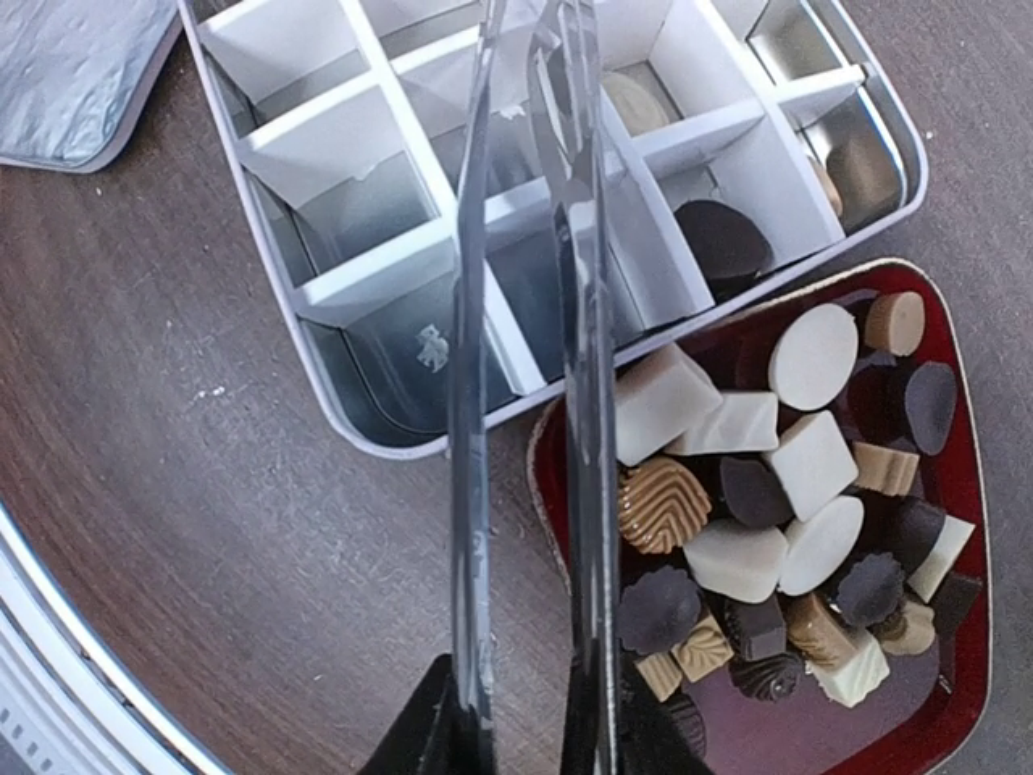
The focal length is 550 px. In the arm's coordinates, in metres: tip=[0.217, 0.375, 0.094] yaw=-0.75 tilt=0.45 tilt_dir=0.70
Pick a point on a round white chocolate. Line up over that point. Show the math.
Round white chocolate: pixel (815, 351)
Spot straight below the gripper: (518, 558)
Error right in the image ≈ 0.096 m
Error up in the image ≈ 0.065 m
Image right, in the arm's axes = (cos(yaw), sin(yaw)) = (cos(-0.75), sin(-0.75)) = (0.732, -0.682)
Image up, in the arm's axes = (-sin(yaw), cos(yaw)) = (0.682, 0.732)
Move = error right * image right + error up * image up = 0.096 * (0.732, -0.682) + 0.065 * (0.682, 0.732) = (0.115, -0.018) m
New position = tip + move = (0.217, 0.375) + (0.115, -0.018) = (0.332, 0.357) m
Distance to move = sqrt(0.115^2 + (-0.018)^2) = 0.116 m
Lined up already (within 0.02 m)? 0.116 >= 0.02, so no
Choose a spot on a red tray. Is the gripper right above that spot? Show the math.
Red tray: pixel (920, 717)
Spot straight below the gripper: (518, 558)
Error right in the image ≈ 0.197 m
Error up in the image ≈ -0.112 m
Image right, in the arm's axes = (cos(yaw), sin(yaw)) = (cos(-0.75), sin(-0.75)) = (0.732, -0.682)
Image up, in the arm's axes = (-sin(yaw), cos(yaw)) = (0.682, 0.732)
Move = error right * image right + error up * image up = 0.197 * (0.732, -0.682) + (-0.112) * (0.682, 0.732) = (0.068, -0.216) m
New position = tip + move = (0.217, 0.375) + (0.068, -0.216) = (0.285, 0.159) m
Distance to move = sqrt(0.068^2 + (-0.216)^2) = 0.226 m
Lined up (within 0.02 m)? 0.226 >= 0.02, so no
